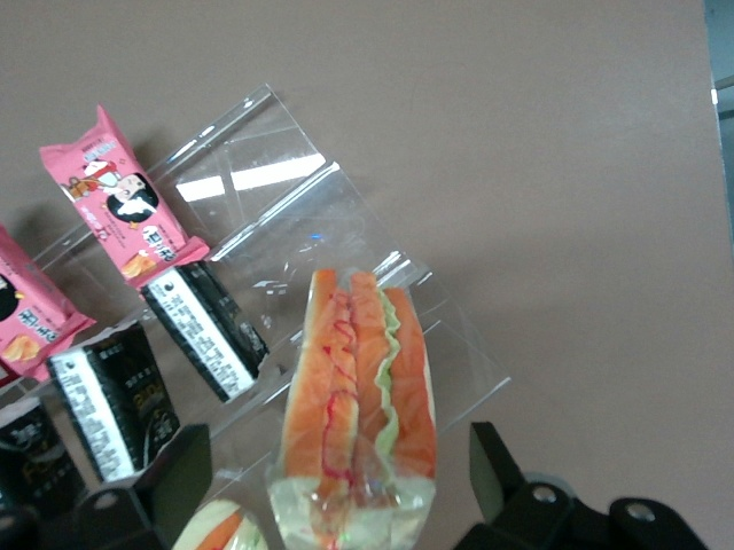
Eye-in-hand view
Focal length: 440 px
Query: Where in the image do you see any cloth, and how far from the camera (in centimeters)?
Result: not in frame
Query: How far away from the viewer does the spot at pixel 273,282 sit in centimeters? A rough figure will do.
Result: 37cm
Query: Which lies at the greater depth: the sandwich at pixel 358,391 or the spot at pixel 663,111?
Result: the spot at pixel 663,111
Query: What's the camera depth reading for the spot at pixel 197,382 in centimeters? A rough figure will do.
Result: 36cm
